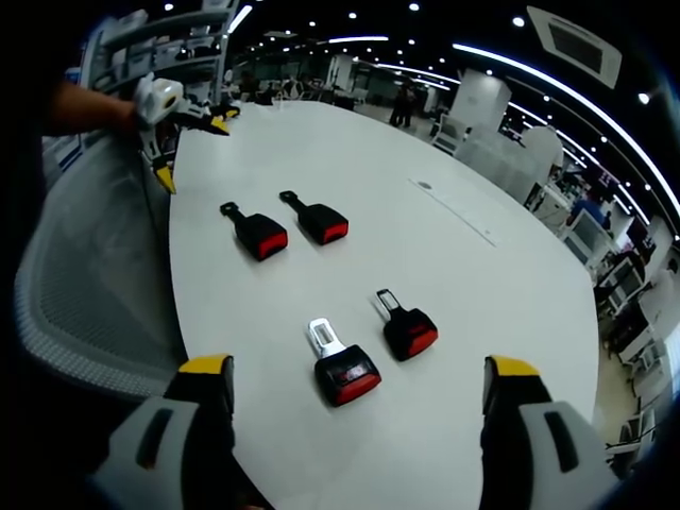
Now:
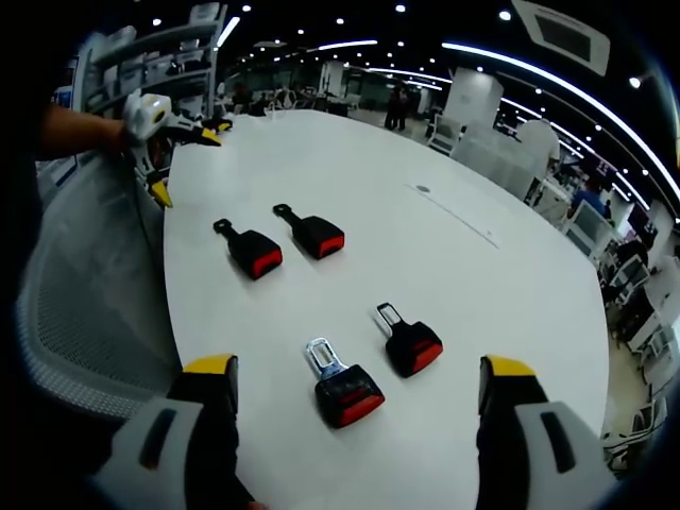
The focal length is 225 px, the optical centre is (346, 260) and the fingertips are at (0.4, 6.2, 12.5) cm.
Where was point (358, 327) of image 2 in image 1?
[357, 310]
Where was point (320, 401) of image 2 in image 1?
[319, 379]
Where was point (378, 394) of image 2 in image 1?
[375, 374]
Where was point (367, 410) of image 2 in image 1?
[364, 390]
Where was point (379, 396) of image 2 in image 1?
[376, 376]
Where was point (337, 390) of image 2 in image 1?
[336, 369]
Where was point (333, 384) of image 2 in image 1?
[331, 362]
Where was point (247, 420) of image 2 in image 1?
[245, 402]
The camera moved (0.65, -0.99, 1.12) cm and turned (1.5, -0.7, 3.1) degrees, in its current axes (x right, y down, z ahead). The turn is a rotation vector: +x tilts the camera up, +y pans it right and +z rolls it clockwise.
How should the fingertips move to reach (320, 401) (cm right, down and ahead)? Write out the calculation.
Match in image 1: (319, 379)
Lens distortion: too large to triangulate
Depth by eye ≈ 17.0 cm
Right of the camera ≈ -2.3 cm
Down from the camera ≈ 12.5 cm
Offset = (right, down, depth) - fingertips = (-2.3, 12.5, 17.0) - (0.4, 6.2, 12.5) = (-2.7, 6.3, 4.5) cm
Would the fingertips close on that exact spot? no
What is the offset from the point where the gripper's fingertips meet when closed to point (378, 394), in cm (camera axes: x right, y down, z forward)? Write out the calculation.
Match in image 1: (375, 374)
Lens distortion: too large to triangulate
Depth by eye ≈ 16.9 cm
Right of the camera ≈ 2.8 cm
Down from the camera ≈ 11.7 cm
Offset = (right, down, depth) - fingertips = (2.8, 11.7, 16.9) - (0.4, 6.2, 12.5) = (2.4, 5.5, 4.4) cm
Would the fingertips close on that exact spot? no
